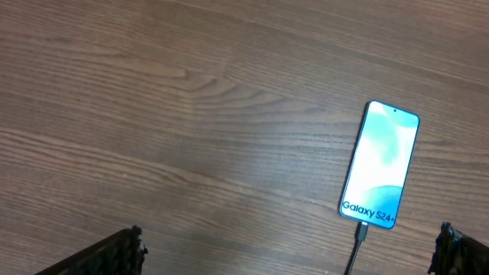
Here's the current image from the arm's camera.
- the phone width across: 74 millimeters
- measured depth of the phone: 367 millimeters
- the phone len: 154 millimeters
